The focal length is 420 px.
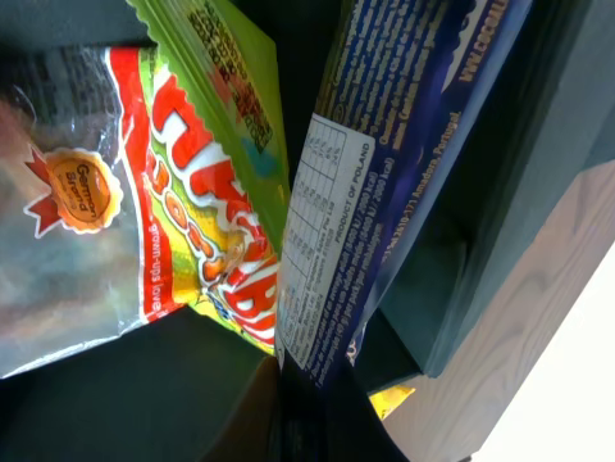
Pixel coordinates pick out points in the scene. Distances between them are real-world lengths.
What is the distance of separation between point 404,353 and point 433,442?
1.709 feet

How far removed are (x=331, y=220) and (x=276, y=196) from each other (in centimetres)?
4.3

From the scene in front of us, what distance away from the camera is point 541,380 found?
1.766 ft

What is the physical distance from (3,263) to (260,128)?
2.99 inches

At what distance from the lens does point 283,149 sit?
10.9 centimetres

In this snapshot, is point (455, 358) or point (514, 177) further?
point (455, 358)

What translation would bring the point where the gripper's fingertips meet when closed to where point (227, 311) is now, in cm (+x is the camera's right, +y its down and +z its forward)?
(-2.3, -0.8, 3.9)

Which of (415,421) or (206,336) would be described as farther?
(415,421)

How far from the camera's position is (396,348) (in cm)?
16.8

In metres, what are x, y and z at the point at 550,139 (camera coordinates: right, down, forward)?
(0.059, -0.022, 0.101)

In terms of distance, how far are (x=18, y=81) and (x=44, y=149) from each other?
0.78 inches

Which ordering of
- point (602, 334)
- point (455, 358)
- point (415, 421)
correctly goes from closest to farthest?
1. point (455, 358)
2. point (602, 334)
3. point (415, 421)

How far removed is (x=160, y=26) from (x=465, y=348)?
0.394 m

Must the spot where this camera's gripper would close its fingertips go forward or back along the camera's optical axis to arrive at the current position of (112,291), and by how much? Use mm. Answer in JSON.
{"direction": "forward", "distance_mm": 38}

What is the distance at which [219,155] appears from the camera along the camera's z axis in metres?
0.098

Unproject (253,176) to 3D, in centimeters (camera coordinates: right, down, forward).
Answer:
(-1.3, -1.3, 10.2)

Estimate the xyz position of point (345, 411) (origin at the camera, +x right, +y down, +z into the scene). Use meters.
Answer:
(0.006, 0.029, 0.068)

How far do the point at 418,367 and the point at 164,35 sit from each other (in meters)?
0.142

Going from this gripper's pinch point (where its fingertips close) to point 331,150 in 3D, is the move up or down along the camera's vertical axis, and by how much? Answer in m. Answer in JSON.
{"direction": "up", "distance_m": 0.047}

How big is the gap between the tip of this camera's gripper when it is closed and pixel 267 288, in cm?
3.3

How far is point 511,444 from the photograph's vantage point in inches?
25.20

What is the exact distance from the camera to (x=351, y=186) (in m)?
0.063

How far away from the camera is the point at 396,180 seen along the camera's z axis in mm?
58

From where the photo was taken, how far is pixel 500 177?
0.325 feet

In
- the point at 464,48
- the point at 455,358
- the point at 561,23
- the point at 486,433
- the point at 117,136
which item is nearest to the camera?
the point at 464,48

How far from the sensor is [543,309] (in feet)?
1.346

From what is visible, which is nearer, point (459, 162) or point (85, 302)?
point (459, 162)
